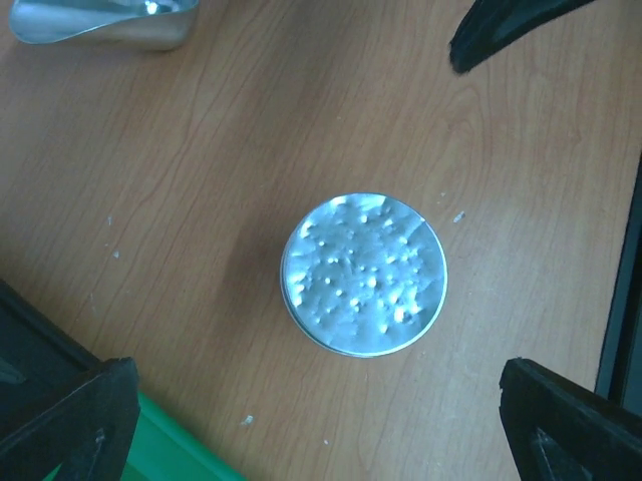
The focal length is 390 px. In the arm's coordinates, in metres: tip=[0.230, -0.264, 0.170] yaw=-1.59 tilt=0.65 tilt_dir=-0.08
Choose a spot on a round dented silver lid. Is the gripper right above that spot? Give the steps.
Round dented silver lid: at (364, 278)
Going straight down, the gripper lands at: (309, 350)
Offset right in the image ~ 0.026 m
Offset up in the image ~ 0.039 m
Image right, in the arm's axes = (cos(yaw), sin(yaw)) = (cos(-1.59), sin(-1.59)) = (-0.019, -1.000)
Image up, in the arm's axes = (-sin(yaw), cos(yaw)) = (1.000, -0.019)
Move = offset right * image right + offset up * image up = 0.026 * (-0.019, -1.000) + 0.039 * (1.000, -0.019) = (0.039, -0.027) m
Target = tip + move = (0.230, -0.264) + (0.039, -0.027) = (0.269, -0.291) m
Distance to move = sqrt(0.039**2 + (-0.027)**2) = 0.047 m
Lined up (within 0.02 m)? 0.047 >= 0.02, so no
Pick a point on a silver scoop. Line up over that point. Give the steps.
Silver scoop: at (145, 24)
Going straight down, the gripper lands at: (309, 350)
Offset right in the image ~ -0.106 m
Offset up in the image ~ 0.201 m
Image right, in the arm's axes = (cos(yaw), sin(yaw)) = (cos(-1.59), sin(-1.59)) = (-0.019, -1.000)
Image up, in the arm's axes = (-sin(yaw), cos(yaw)) = (1.000, -0.019)
Move = offset right * image right + offset up * image up = -0.106 * (-0.019, -1.000) + 0.201 * (1.000, -0.019) = (0.203, 0.102) m
Target = tip + move = (0.230, -0.264) + (0.203, 0.102) = (0.433, -0.162) m
Distance to move = sqrt(0.203**2 + 0.102**2) = 0.227 m
Lined up before the move (within 0.02 m)? 0.227 >= 0.02, so no
